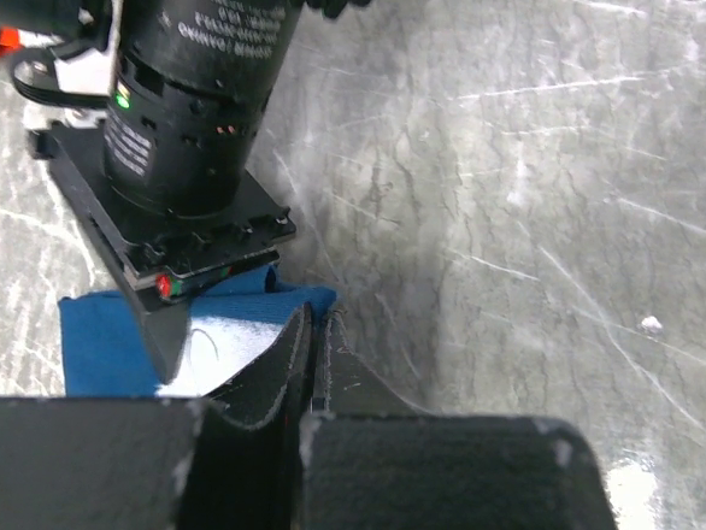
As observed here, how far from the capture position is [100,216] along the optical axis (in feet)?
0.574

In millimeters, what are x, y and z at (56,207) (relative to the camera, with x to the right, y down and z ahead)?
(-206, -40, 318)

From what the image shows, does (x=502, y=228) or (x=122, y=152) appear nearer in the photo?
(x=122, y=152)

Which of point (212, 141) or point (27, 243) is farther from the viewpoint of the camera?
point (27, 243)

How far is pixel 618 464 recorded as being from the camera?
196mm

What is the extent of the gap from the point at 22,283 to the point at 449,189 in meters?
0.291

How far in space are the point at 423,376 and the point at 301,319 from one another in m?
0.112

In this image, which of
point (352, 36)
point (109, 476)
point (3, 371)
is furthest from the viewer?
point (3, 371)

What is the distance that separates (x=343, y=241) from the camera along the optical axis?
0.823ft

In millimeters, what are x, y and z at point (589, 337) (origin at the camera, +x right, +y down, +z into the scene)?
(104, 32, 209)

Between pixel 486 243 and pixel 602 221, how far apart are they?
0.052 meters

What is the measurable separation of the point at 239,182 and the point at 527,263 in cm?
13.6

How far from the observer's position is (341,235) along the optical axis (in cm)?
25.2

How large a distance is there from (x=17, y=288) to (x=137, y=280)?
8.31 inches

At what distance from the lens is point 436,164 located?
244mm

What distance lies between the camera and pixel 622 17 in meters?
0.231

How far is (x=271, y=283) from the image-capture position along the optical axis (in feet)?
0.696

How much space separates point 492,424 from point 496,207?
210mm

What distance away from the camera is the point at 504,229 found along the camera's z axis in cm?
22.8

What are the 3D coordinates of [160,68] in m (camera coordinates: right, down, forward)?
(-0.060, -0.062, 0.145)

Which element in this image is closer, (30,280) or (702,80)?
(702,80)

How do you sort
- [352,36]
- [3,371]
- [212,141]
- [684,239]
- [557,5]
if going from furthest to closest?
[3,371], [352,36], [557,5], [684,239], [212,141]

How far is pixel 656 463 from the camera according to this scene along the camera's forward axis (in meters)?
0.193
